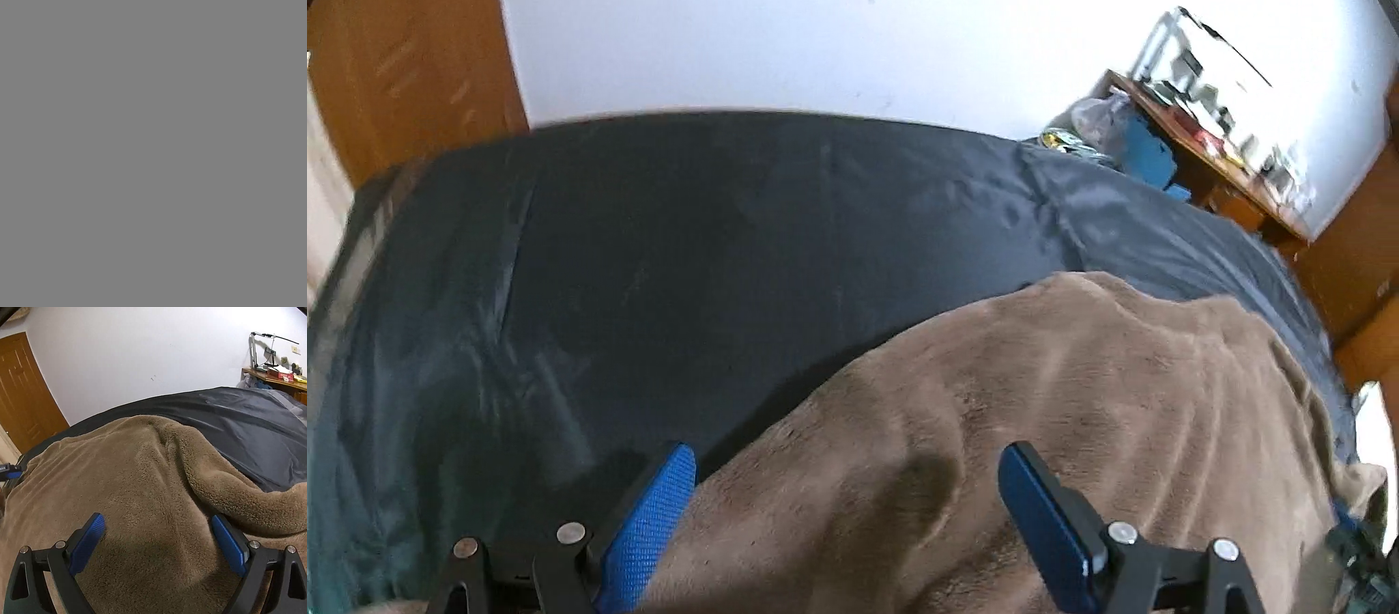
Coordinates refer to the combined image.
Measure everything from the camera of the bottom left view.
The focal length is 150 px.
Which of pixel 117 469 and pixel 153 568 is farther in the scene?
pixel 117 469

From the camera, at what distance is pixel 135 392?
4.407ft

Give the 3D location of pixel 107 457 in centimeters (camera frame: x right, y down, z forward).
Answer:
(-6.3, -0.5, 19.3)

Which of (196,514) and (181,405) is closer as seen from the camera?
(196,514)

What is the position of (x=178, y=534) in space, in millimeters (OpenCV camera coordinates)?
(18, 53, 93)

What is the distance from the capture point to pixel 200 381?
121.7cm

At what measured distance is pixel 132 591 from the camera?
68 mm

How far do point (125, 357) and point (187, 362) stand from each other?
0.57 meters

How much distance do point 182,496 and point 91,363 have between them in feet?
5.20

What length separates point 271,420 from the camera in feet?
0.61

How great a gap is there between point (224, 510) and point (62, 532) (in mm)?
164

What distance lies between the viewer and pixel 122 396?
1381mm

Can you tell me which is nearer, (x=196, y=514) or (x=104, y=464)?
(x=196, y=514)

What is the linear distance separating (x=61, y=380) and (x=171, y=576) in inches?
73.36

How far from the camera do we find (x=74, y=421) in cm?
157.6

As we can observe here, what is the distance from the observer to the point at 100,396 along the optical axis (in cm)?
137.6

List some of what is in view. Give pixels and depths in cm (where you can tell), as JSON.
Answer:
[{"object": "wooden door", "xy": [19, 394]}, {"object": "cluttered wooden desk", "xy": [298, 385]}, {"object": "dark sheet", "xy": [262, 425], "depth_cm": 18.4}, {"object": "brown fleece garment", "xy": [137, 486], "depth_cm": 14.0}]

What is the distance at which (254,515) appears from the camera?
0.239 feet
